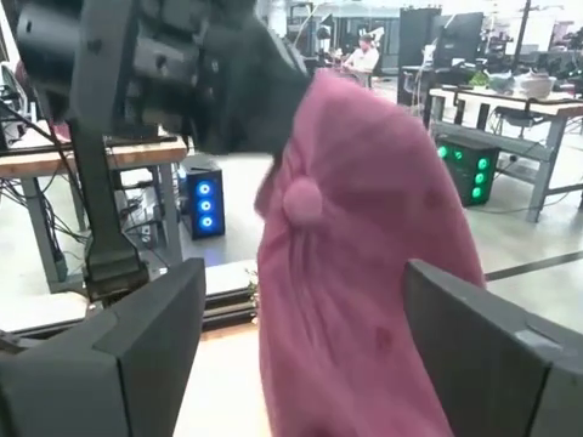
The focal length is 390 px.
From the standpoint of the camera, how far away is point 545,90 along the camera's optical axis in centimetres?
289.9

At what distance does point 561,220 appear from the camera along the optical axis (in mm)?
2982

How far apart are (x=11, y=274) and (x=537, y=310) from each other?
2.90 metres

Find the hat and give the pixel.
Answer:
(364,243)

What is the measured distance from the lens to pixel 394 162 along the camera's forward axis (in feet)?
0.55

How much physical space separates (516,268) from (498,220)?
2.285 ft

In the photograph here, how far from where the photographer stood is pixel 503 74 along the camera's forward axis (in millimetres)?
3199

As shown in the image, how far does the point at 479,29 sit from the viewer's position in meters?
3.61

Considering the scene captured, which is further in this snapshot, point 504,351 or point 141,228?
point 141,228

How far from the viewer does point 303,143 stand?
0.17m

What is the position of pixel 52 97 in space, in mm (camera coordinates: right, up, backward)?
(-146, 74, -230)

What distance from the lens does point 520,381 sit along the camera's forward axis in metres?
0.07

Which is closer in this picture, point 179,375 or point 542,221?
point 179,375

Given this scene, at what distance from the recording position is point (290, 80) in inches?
7.03

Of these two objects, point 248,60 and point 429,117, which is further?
point 429,117

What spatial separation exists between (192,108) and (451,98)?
3.77 metres

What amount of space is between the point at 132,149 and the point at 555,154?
2.68 metres

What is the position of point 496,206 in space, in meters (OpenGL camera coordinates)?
(1.610, 0.092, -3.213)
